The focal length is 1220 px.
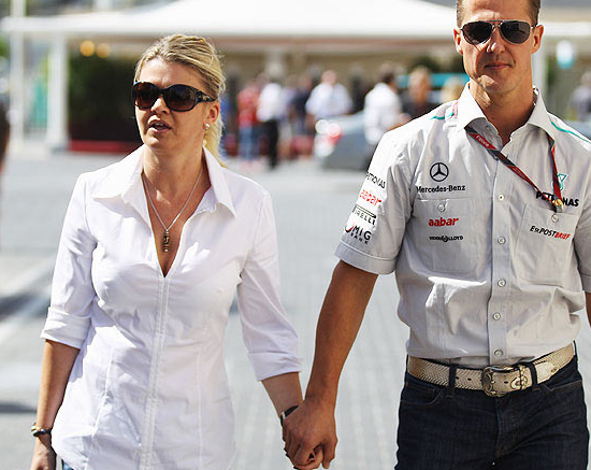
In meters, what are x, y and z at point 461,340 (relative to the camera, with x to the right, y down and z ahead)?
(0.43, 0.27, 3.16)

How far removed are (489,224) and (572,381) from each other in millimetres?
498

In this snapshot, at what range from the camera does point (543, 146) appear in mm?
3217

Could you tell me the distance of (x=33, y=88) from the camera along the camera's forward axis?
39598 mm

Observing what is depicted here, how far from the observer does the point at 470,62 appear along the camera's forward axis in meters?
3.24

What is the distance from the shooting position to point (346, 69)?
46.9 meters

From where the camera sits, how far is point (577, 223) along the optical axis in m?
3.22

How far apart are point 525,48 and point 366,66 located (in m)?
44.1

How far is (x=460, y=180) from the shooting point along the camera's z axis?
10.3 feet

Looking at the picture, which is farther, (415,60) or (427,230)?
(415,60)

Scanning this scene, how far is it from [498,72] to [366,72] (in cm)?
4383

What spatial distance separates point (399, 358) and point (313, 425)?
509cm

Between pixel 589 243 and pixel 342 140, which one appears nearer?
pixel 589 243

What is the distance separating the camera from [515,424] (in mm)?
3153

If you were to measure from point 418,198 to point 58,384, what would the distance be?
1.07 m

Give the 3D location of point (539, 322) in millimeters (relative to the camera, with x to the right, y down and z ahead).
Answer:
(638, 227, 3184)

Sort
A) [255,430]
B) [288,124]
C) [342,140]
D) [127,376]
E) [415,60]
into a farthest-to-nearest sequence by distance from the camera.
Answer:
[415,60]
[288,124]
[342,140]
[255,430]
[127,376]

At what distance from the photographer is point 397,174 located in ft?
10.4

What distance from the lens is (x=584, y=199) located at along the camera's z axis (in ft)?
10.5

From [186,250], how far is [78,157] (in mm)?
26630

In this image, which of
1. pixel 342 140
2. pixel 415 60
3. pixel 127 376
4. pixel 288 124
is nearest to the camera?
pixel 127 376

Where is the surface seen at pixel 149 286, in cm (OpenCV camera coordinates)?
(-37, 13, 314)

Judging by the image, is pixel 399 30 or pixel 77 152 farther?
pixel 77 152
